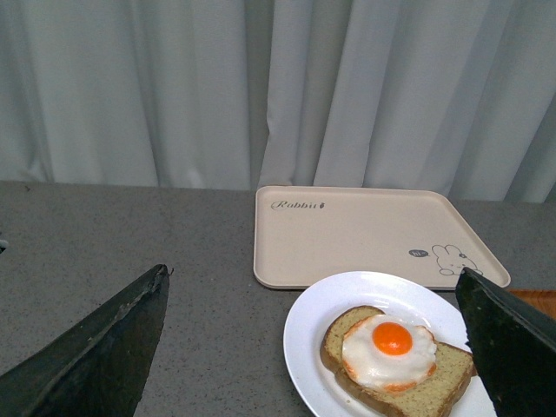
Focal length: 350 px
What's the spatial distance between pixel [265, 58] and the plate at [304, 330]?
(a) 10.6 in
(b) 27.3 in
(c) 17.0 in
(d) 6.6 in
c
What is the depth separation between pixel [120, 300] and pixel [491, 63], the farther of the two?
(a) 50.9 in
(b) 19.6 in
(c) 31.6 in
b
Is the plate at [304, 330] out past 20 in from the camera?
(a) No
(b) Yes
a
